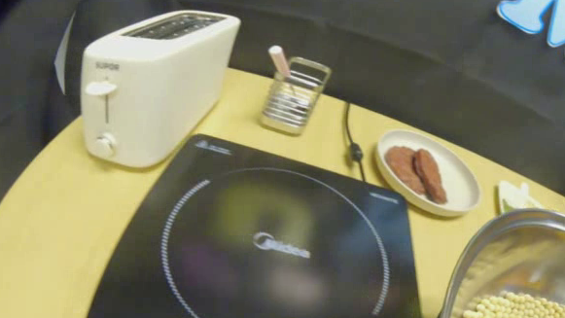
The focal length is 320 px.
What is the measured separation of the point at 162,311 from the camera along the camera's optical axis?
203 mm

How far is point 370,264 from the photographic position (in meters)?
0.278

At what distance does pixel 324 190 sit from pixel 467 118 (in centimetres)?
49.0

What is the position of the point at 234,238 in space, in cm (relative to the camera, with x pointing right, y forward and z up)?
(-4.6, 27.5, -7.8)

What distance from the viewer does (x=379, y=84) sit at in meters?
0.641

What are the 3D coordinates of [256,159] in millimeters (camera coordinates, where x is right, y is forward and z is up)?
(-31, 372, -1)

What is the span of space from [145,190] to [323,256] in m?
0.238

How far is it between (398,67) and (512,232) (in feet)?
1.753

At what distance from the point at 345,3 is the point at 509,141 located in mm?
549

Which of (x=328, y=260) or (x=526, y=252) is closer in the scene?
(x=526, y=252)

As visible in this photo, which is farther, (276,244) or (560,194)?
(560,194)

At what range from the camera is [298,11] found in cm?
57.9

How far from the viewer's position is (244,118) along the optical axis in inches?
21.27

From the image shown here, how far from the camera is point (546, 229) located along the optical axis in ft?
0.540

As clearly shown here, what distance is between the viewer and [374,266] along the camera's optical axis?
0.908 feet

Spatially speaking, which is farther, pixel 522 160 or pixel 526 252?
pixel 522 160

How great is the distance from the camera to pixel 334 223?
12.40 inches

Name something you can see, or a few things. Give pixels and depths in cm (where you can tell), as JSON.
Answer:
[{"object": "flat black glass induction cooktop", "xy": [244, 280]}, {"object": "white toaster", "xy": [152, 86], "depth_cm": 30.8}]
